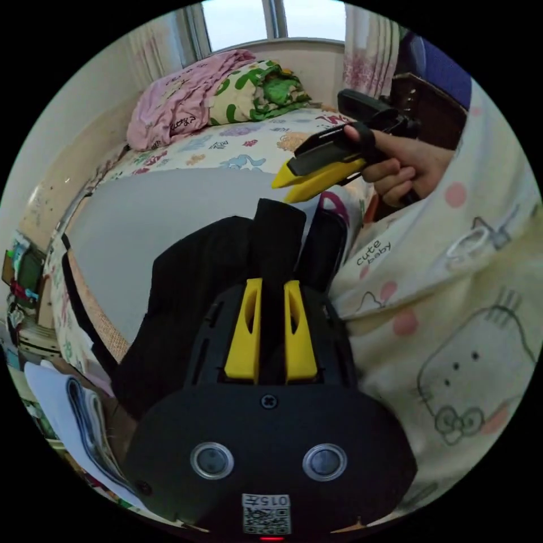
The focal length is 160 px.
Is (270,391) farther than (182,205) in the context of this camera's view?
No

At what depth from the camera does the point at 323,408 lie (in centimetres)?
4.3

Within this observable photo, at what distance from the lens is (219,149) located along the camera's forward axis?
504 millimetres

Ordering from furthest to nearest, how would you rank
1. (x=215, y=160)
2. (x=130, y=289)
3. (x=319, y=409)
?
1. (x=215, y=160)
2. (x=130, y=289)
3. (x=319, y=409)

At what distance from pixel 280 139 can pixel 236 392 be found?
0.757 meters

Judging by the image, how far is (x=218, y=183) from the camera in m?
0.401

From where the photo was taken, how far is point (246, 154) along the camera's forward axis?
0.470m

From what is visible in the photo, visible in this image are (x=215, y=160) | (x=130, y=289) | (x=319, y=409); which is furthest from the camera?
(x=215, y=160)

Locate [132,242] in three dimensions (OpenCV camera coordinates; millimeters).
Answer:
(-425, -107, 360)

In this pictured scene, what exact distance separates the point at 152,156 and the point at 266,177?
853mm

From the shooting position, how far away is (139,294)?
29.8cm

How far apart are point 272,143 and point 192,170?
318mm

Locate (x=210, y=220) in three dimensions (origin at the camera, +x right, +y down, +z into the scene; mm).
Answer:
(-149, -136, 350)

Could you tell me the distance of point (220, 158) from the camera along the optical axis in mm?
473

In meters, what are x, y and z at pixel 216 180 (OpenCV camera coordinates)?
(-0.170, -0.290, 0.409)

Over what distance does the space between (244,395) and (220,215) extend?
379 mm

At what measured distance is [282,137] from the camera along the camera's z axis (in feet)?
1.670

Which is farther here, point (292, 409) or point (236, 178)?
point (236, 178)

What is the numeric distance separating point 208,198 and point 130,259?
28.3 centimetres

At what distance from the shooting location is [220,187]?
0.393 meters

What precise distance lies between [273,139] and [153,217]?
21.22 inches

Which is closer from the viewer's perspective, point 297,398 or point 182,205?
point 297,398

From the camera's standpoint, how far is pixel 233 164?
17.65 inches
